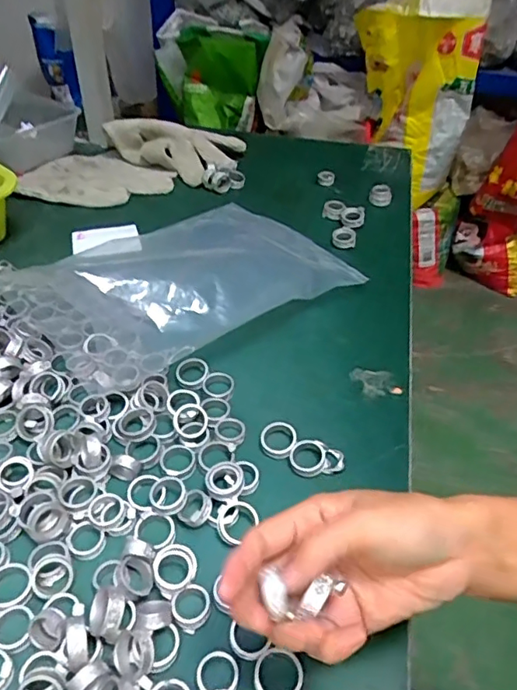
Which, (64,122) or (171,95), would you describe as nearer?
(64,122)

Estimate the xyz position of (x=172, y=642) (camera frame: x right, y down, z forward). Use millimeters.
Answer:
(-50, 175, 327)

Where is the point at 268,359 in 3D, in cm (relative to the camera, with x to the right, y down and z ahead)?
(0.9, 1.3, 49.7)

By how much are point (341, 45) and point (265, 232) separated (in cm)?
160.2

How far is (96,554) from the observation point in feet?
1.211

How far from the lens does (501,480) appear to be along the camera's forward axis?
1329mm

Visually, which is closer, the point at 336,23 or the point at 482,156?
the point at 482,156

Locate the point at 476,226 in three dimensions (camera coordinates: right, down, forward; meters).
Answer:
(0.685, -0.371, 1.706)

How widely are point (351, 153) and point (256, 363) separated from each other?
18.06 inches

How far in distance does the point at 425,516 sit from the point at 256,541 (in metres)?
0.087

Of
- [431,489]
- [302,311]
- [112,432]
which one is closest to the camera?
[112,432]

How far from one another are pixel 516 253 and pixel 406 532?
1.696 m

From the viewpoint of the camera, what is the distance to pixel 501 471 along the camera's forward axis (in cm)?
133.8

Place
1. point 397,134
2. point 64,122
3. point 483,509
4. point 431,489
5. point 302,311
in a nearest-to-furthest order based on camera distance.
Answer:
point 483,509
point 302,311
point 64,122
point 431,489
point 397,134

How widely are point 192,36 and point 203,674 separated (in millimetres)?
1962

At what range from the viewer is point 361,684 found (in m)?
0.319

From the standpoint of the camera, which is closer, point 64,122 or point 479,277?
point 64,122

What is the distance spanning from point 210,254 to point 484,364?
1.231 m

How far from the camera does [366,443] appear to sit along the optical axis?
0.441m

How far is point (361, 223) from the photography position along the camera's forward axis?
0.651 meters

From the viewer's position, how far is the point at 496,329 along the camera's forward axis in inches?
65.45

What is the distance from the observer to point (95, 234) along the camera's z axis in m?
0.640

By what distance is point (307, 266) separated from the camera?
0.544 metres
